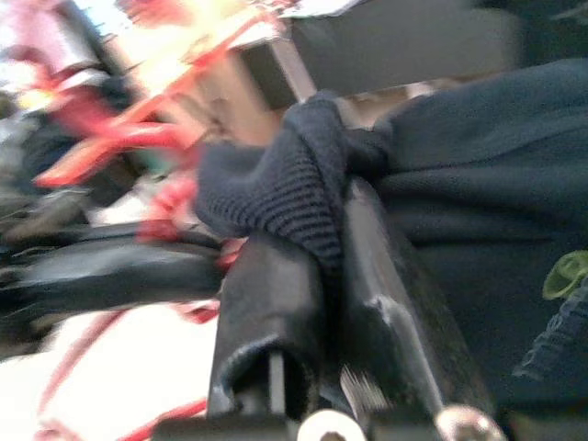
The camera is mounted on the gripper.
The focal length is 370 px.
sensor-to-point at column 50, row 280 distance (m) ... 0.15
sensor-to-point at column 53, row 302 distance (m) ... 0.15
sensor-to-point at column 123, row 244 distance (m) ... 0.16
